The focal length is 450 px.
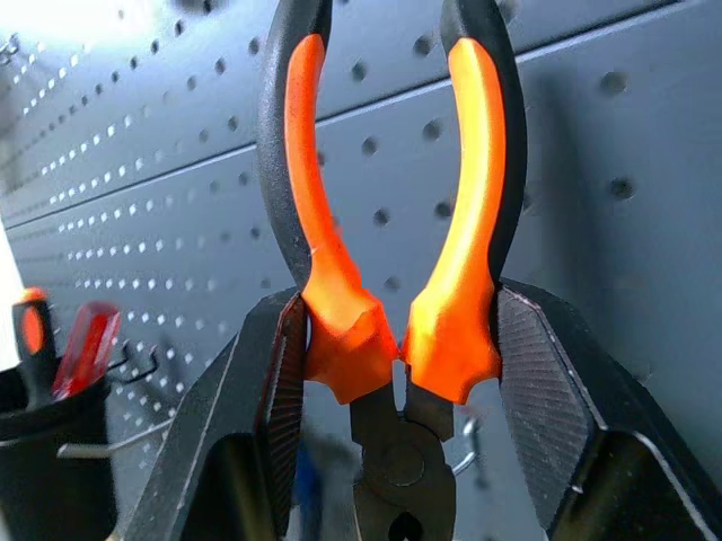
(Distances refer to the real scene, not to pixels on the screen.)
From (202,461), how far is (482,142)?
0.235ft

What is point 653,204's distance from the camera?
0.345 ft

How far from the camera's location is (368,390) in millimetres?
88

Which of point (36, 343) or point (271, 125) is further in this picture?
point (36, 343)

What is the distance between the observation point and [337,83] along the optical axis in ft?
0.50

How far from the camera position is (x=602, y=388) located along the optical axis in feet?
0.20

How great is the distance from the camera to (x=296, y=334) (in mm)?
83

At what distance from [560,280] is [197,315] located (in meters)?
0.20

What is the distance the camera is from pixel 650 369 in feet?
0.38

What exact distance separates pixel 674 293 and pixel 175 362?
10.36 inches

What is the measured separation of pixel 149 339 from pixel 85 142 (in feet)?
0.47

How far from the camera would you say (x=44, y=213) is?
0.40 m

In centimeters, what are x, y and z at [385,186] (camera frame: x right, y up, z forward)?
(1.0, 2.8, 14.9)

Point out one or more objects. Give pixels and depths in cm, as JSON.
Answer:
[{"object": "handles", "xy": [463, 260], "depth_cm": 8.5}]

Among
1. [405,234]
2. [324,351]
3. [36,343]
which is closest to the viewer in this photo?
[324,351]

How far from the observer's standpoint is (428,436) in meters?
0.09

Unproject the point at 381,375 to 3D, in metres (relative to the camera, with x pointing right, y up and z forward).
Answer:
(0.005, -0.021, 0.087)
